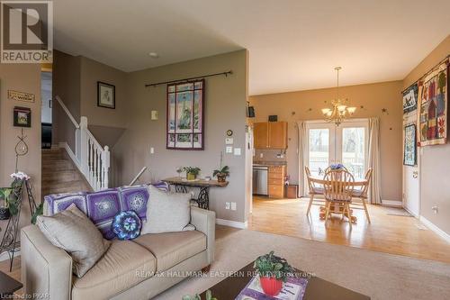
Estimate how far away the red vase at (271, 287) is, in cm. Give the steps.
Endpoints: (259, 283), (283, 283)
Actual span ≈ 13.6 cm
Span in the image = 283 - 259 = 24 px
Focal length ≈ 240 px
Distance = focal length × actual span / span in the image = 240 × 13.6 / 24 = 136.0 cm
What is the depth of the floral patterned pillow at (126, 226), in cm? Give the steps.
Endpoints: (111, 225), (142, 225)
Actual span ≈ 28.5 cm
Span in the image = 142 - 111 = 31 px
Distance = focal length × actual span / span in the image = 240 × 28.5 / 31 = 220.6 cm
